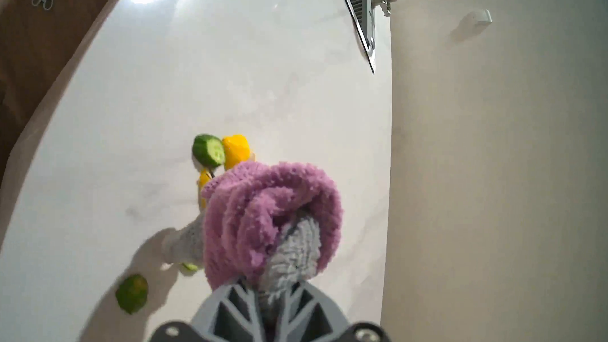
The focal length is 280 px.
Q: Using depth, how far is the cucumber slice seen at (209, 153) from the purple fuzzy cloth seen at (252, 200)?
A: 11 cm
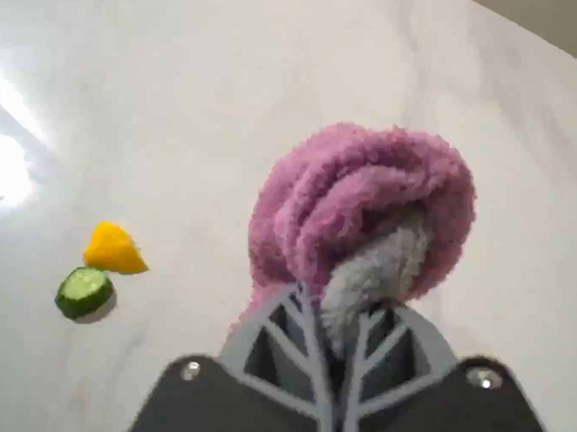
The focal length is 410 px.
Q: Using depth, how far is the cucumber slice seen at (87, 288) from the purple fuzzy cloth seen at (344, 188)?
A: 18 cm
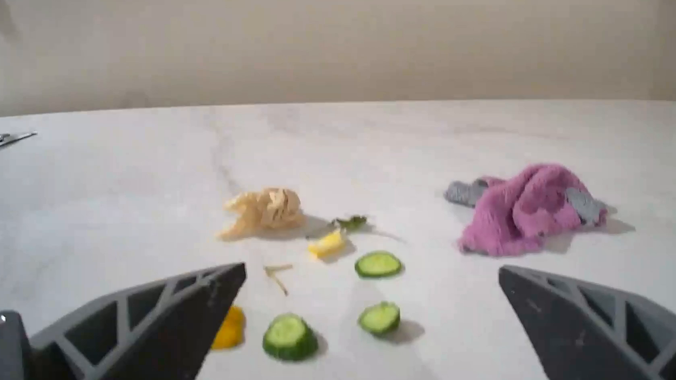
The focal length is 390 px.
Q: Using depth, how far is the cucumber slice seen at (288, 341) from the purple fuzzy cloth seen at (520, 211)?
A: 19 cm
